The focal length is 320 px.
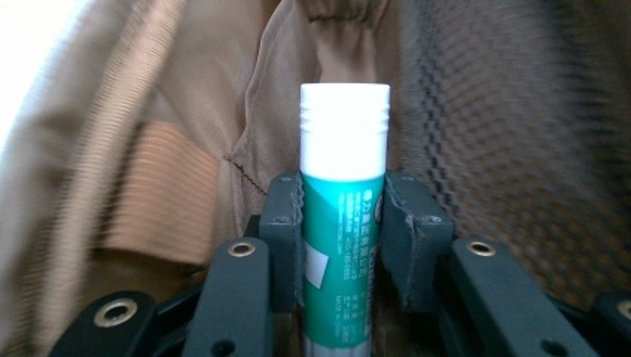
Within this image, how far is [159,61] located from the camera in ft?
0.217

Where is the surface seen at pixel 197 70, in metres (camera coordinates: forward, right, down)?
(0.079, -0.029, -0.026)

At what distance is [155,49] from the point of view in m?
0.066

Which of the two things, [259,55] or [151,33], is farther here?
[259,55]

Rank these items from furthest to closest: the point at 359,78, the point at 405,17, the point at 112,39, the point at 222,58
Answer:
the point at 359,78 > the point at 405,17 > the point at 222,58 > the point at 112,39

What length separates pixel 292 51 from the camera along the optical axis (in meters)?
0.126

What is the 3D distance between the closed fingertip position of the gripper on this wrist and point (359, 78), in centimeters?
8.5

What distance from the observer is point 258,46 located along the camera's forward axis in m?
0.108

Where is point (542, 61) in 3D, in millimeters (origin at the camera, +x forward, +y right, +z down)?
(78, 55, -28)

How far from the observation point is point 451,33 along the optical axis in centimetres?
9.7

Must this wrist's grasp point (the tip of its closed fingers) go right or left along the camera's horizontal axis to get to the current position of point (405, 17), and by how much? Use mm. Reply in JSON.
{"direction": "right", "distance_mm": 23}

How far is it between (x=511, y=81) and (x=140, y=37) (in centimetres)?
8.8

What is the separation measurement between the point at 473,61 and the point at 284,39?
67mm

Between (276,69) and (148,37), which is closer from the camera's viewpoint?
(148,37)

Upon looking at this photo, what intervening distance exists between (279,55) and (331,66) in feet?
0.188

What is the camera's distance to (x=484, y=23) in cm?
9.0

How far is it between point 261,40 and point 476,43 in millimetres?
67

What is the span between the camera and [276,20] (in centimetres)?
11.5

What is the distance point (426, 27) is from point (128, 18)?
8.6 cm

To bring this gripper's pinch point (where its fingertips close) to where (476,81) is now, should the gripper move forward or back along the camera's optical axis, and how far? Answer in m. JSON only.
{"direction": "back", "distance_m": 0.022}

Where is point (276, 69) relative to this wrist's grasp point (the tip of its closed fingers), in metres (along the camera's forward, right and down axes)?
(0.004, -0.023, -0.046)

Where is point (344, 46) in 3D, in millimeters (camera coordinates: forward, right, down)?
(175, 16, -71)

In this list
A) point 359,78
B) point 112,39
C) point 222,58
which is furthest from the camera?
point 359,78

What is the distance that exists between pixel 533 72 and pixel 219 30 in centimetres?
8.1

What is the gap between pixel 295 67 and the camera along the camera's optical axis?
0.420ft

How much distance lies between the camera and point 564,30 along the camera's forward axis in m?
0.074

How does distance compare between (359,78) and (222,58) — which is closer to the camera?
(222,58)
